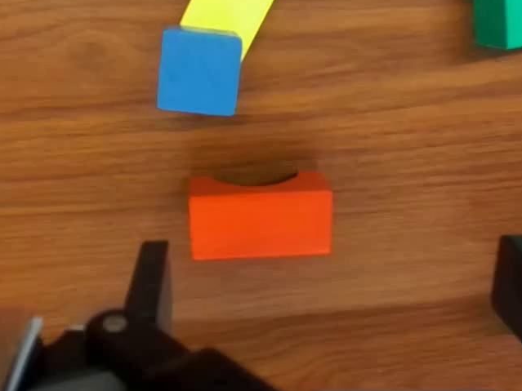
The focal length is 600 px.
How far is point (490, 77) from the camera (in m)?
0.263
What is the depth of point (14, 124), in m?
0.264
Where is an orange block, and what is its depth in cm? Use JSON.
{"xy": [253, 222], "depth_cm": 23.9}
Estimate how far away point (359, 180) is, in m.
0.275
